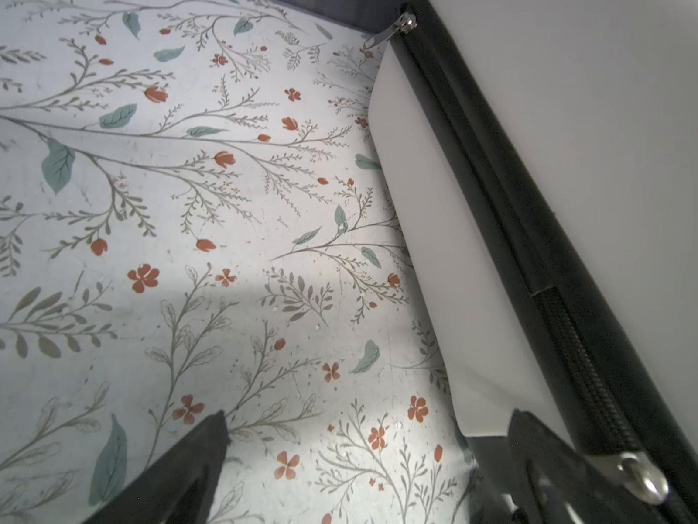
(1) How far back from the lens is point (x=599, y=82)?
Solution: 10.7 centimetres
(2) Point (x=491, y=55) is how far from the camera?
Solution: 15.4 centimetres
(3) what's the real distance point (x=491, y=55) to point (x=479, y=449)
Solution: 22.4 centimetres
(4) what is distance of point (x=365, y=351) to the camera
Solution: 21.4 centimetres
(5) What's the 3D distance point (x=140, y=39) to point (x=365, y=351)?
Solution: 31.4 centimetres
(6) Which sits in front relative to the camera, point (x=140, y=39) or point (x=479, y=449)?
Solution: point (x=479, y=449)
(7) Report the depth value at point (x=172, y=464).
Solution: 7.4 centimetres
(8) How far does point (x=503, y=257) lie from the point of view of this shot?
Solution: 14.6 centimetres
